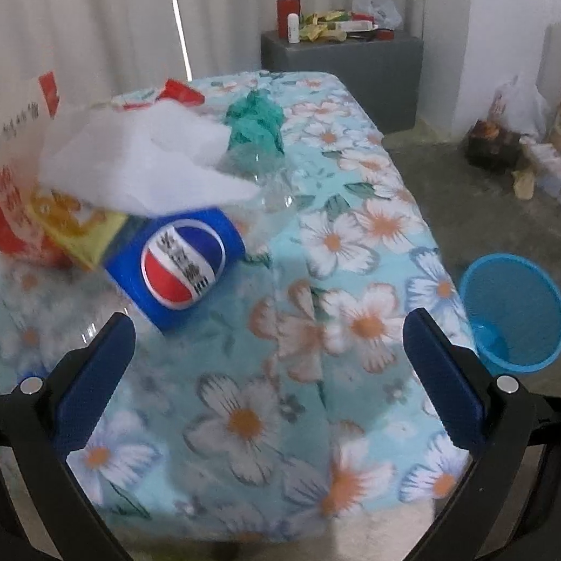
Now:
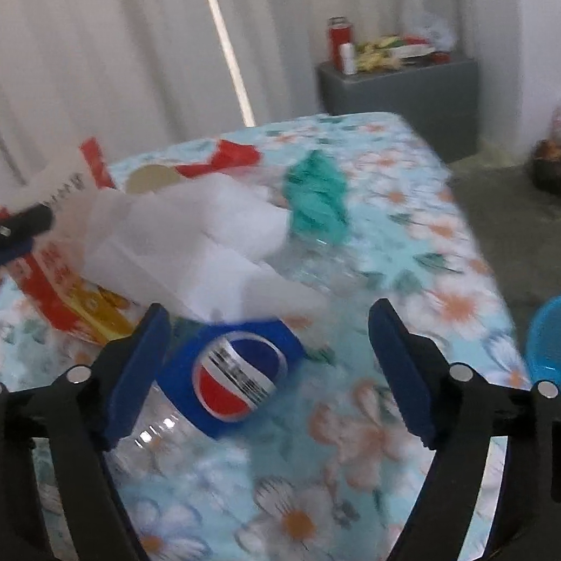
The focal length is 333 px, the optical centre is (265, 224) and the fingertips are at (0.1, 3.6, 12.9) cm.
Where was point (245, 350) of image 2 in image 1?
[189, 236]
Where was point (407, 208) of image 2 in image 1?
[339, 147]
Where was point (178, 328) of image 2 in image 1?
[126, 226]
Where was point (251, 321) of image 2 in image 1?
[195, 210]
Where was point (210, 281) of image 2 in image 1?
[158, 180]
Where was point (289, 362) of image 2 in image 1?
[228, 256]
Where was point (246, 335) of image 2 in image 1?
[190, 222]
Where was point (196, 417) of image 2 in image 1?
[143, 301]
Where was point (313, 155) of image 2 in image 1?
[253, 95]
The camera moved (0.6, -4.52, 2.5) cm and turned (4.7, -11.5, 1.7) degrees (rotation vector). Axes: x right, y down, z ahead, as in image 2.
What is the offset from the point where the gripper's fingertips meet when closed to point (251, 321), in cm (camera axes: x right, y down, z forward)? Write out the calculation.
Match in image 1: (195, 210)
Lens distortion: small
With the camera's turn undone = (195, 210) rotated by (-4.7, 11.5, -1.7) degrees = (263, 238)
Disparity in y = 238 - 321 = -83 px
Pixels from centre = 238 - 224 = 14 px
Depth = (focal length * move down - pixels from centre * move ahead) / disparity = (333 * (-4.52) - 14 * 2.5) / (-83) = (-1505.16 - 35) / (-83) = -1540.16 / (-83) = 18.6 cm
Right of the camera ~ -0.8 cm
Down from the camera ~ 5.6 cm
From the fingertips = (right, down, depth) - fingertips = (-0.8, 5.6, 18.6) - (0.1, 3.6, 12.9) = (-0.9, 2.0, 5.7) cm
Would the fingertips close on that exact spot? no
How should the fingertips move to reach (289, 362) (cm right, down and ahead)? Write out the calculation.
Match in image 1: (228, 256)
Lens distortion: too large to triangulate
Depth by eye ~ 18.1 cm
Right of the camera ~ 1.4 cm
Down from the camera ~ 8.0 cm
From the fingertips = (right, down, depth) - fingertips = (1.4, 8.0, 18.1) - (0.1, 3.6, 12.9) = (1.3, 4.4, 5.2) cm
Would the fingertips close on that exact spot? no
